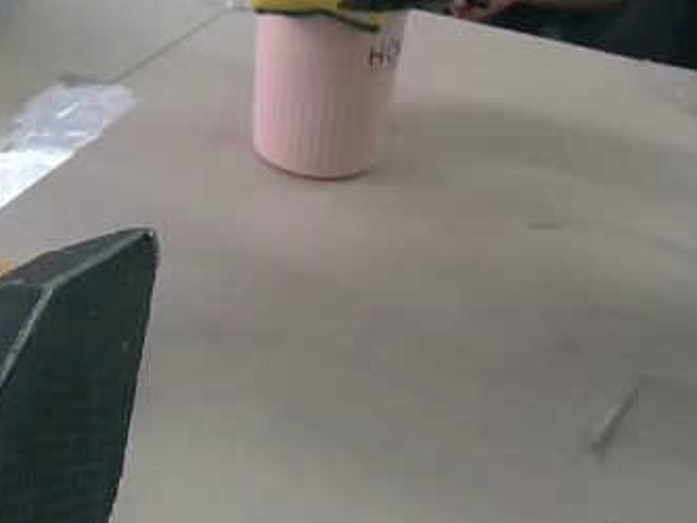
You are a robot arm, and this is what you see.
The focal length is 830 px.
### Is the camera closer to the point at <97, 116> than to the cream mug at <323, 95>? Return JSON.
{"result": false}

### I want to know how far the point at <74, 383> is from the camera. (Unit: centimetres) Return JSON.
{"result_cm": 7.7}

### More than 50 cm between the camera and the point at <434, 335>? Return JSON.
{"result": false}

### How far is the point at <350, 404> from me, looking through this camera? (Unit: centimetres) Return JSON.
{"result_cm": 30.2}

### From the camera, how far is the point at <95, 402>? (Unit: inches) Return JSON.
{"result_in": 3.2}

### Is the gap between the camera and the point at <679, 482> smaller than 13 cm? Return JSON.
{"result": false}

